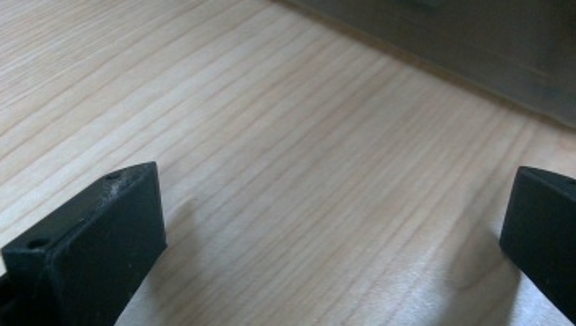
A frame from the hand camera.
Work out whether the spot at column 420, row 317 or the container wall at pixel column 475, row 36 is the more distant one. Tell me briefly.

The container wall at pixel column 475, row 36 is more distant.

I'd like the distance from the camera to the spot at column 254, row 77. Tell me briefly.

Roughly 121 mm.

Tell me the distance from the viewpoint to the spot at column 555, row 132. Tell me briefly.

Maybe 109 mm.

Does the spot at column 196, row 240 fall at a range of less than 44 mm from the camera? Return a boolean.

false

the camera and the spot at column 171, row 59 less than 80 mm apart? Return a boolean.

false

